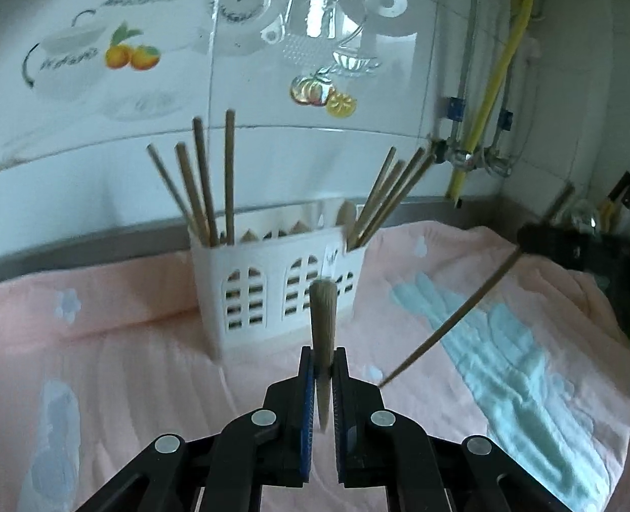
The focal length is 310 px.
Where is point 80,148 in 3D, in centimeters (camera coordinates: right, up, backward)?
(-26.4, 12.7, -26.4)

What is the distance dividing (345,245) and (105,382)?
30.5cm

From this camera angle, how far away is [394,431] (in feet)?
0.227

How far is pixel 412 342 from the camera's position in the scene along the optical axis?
0.373 metres

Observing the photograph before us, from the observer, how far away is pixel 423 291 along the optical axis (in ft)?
1.574

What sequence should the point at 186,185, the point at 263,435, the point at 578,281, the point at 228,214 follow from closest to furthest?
the point at 263,435 → the point at 186,185 → the point at 228,214 → the point at 578,281

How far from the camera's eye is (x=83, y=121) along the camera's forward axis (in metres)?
0.251

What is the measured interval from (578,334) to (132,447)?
64.3 centimetres

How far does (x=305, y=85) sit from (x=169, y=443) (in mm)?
395

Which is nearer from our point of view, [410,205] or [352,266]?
[352,266]

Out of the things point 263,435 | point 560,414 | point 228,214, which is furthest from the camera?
point 560,414

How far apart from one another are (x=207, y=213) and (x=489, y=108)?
0.519 metres

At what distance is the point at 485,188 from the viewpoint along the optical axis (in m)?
0.622

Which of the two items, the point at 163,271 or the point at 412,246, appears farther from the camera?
the point at 412,246

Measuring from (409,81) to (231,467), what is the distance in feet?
1.662

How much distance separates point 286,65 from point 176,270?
284 millimetres

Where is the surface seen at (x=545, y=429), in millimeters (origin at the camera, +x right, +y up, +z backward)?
(258, -188, -236)

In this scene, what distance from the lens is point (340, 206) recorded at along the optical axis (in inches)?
15.01

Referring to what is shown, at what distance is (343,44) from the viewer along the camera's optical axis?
34.4 cm

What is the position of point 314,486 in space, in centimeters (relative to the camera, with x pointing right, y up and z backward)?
(-0.2, -18.9, -20.5)

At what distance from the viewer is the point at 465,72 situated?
40.0 cm

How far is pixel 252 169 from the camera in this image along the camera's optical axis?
384 millimetres

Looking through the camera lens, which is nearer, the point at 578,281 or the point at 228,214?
the point at 228,214
